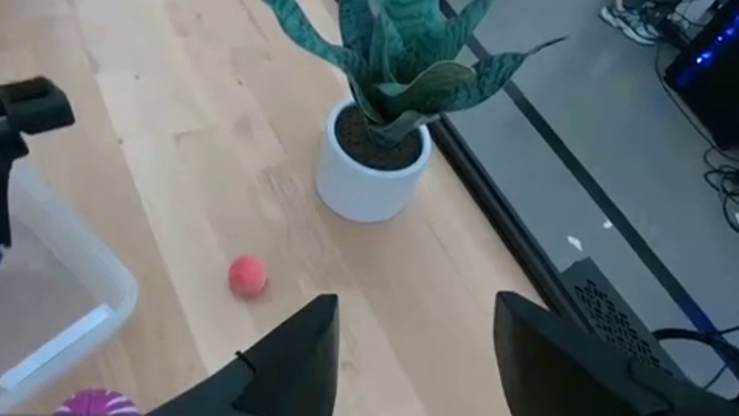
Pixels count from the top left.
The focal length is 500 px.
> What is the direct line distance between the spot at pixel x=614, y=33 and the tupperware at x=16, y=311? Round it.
2.7 metres.
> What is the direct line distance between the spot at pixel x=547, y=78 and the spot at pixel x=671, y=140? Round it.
0.6 metres.
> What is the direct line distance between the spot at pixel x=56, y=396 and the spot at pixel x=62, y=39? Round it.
0.4 metres.
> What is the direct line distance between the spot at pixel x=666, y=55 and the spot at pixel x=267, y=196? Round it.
2.6 metres.
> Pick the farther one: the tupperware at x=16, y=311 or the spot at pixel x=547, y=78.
The spot at pixel x=547, y=78.
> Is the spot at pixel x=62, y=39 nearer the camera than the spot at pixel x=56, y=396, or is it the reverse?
The spot at pixel x=56, y=396.
